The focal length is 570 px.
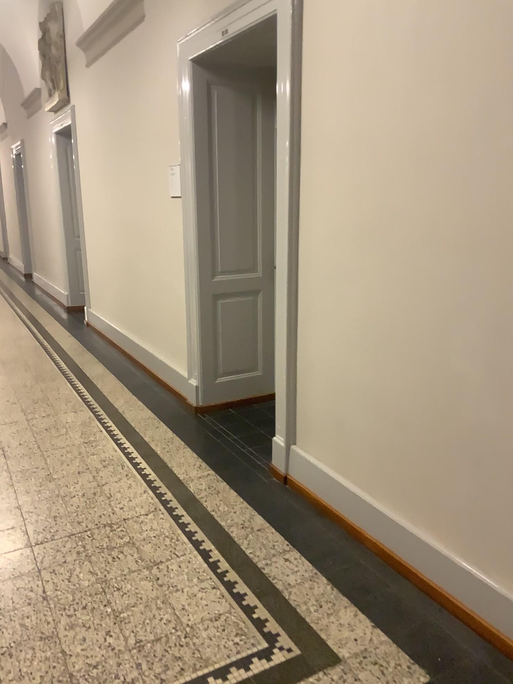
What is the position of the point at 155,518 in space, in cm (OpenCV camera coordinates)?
(-48, 88, 269)

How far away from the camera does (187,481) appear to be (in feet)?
10.1

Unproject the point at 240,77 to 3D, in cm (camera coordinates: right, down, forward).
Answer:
(-10, -169, 372)

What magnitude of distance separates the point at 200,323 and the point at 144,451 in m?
1.01

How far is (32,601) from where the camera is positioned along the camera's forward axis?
7.04ft

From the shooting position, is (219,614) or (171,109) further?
(171,109)

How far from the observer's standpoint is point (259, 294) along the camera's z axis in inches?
165

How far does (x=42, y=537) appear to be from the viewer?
2.56 m

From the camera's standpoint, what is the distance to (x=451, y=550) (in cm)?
210

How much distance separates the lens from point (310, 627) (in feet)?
6.59

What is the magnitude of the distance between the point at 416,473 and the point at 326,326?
790 mm

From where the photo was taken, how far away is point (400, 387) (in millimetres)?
2262

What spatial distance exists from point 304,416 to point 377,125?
145 centimetres

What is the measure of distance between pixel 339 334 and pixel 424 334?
0.53 metres

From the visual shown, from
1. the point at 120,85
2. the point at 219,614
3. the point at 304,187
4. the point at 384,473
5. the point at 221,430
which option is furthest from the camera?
the point at 120,85

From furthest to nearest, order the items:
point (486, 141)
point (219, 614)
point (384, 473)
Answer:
1. point (384, 473)
2. point (219, 614)
3. point (486, 141)

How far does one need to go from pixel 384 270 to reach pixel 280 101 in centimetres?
106

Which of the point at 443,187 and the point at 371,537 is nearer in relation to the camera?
the point at 443,187

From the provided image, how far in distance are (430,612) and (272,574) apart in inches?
24.1

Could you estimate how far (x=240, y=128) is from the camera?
150 inches

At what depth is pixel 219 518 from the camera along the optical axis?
2703mm

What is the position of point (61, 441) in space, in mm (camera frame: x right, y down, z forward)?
(-1223, 671, 3568)

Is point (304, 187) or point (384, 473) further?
point (304, 187)
